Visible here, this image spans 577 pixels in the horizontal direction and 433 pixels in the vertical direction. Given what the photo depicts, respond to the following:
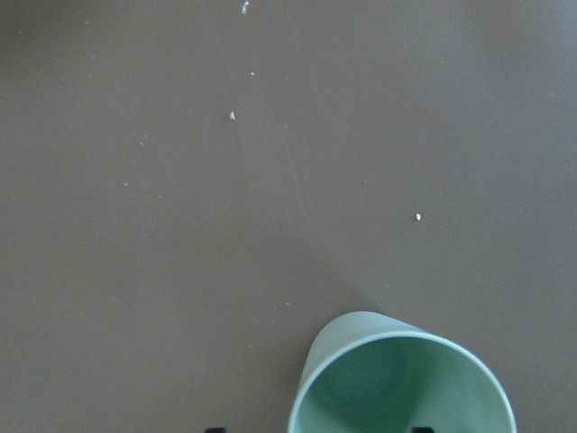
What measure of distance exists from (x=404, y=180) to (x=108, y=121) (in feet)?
0.514

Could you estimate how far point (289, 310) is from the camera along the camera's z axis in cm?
21.7

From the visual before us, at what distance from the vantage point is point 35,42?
0.713 ft

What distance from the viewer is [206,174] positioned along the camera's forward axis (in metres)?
0.218

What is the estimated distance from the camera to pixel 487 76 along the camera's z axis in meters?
0.220

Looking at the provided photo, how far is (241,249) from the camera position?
0.713ft

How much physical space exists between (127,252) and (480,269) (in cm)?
18.3

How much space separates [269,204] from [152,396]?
0.116 m

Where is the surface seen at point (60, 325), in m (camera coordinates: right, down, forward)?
(-0.118, 0.055, 0.216)

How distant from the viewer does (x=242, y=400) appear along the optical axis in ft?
0.709

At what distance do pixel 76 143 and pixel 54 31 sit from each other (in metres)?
0.060

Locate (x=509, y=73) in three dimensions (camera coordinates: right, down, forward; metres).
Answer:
(0.116, -0.076, 0.220)

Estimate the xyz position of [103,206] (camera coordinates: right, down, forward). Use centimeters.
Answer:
(-9.6, -0.7, 21.7)

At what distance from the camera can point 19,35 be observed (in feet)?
0.713

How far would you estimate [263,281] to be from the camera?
217 millimetres

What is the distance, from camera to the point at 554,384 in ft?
0.714

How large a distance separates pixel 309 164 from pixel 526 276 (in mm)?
127

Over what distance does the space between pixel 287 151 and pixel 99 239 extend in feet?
0.352
